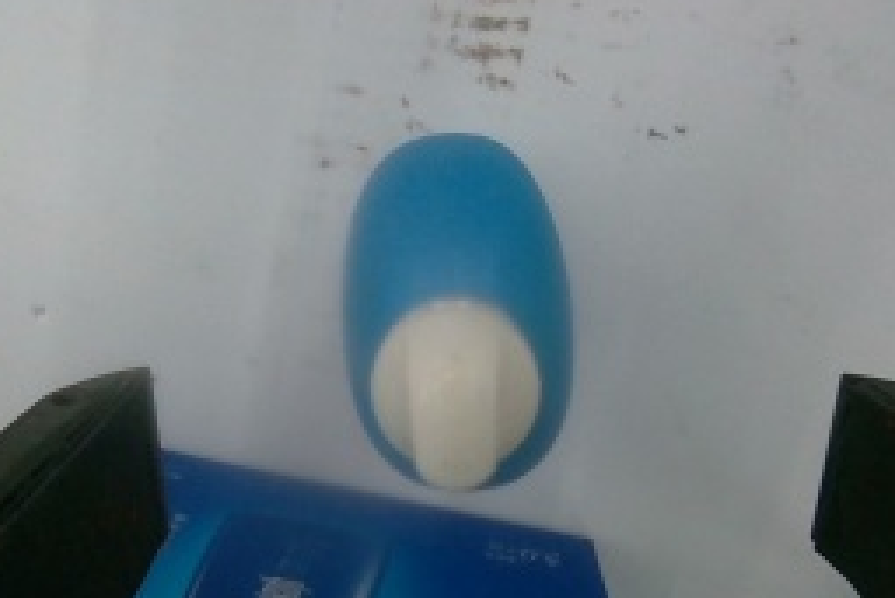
If a horizontal line sweeps up the photo from its bottom edge, which would it touch first, the blue bottle @ (456, 271) or the white cap @ (456, 379)?
Answer: the white cap
If only the right half of the picture were kept, would the part of the white board @ (791, 106) be cropped out?
Answer: no
